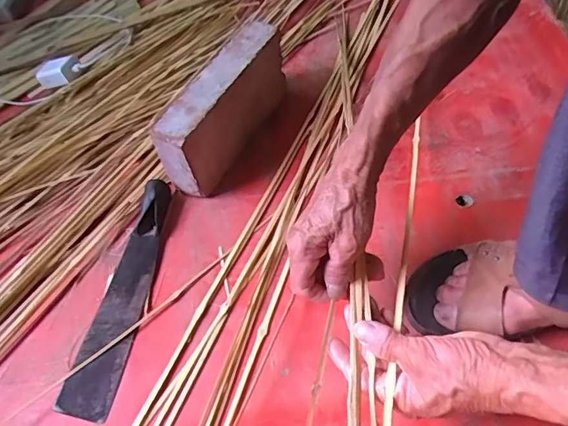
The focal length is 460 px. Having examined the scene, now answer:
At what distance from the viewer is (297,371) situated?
1.507 ft

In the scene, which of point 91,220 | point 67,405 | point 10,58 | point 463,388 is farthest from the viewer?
point 10,58

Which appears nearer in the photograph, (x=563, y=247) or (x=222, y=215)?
(x=563, y=247)

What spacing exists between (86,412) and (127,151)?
0.344 m

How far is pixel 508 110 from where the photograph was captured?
24.75 inches

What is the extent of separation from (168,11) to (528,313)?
746 millimetres

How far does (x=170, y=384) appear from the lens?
0.463 m

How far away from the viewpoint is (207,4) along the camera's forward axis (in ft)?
2.660

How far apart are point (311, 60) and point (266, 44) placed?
0.513 feet

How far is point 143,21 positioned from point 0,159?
1.164ft

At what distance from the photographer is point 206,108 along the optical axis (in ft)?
1.743

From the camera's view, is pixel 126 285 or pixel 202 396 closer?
pixel 202 396

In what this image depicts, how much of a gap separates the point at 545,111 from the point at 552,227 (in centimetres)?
35.4

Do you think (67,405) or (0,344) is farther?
(0,344)

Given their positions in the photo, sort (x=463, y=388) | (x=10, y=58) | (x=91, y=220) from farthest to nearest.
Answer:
(x=10, y=58)
(x=91, y=220)
(x=463, y=388)

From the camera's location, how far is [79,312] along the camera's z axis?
20.37 inches

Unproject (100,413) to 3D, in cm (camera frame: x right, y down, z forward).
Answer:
(-18.2, 19.8, 45.1)

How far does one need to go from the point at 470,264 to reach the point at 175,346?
1.046 ft

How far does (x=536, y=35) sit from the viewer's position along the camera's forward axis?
2.241ft

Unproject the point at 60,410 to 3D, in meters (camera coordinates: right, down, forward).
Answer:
(-0.220, 0.195, 0.449)

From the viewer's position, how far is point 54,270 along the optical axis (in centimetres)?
55.0

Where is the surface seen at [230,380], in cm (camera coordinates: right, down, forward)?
(-5.3, 16.8, 45.7)

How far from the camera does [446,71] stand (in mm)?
393
